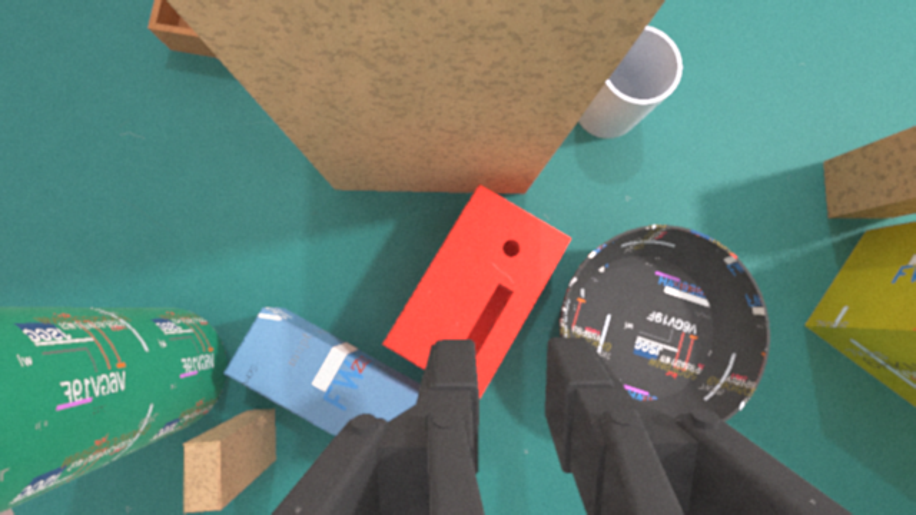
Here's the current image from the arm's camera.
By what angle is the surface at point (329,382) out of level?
0 deg.
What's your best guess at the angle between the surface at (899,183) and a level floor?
90 deg.
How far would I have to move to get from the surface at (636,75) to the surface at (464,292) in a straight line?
132 mm.
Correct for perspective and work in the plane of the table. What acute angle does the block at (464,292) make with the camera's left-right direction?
59 deg.
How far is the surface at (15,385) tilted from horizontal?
90 deg.
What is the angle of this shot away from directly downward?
6 deg.
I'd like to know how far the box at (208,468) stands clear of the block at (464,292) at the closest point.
59 mm.
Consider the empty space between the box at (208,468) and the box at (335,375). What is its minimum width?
11 mm.
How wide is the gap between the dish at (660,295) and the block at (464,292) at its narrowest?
9 mm.
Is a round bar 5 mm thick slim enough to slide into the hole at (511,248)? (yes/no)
Yes.
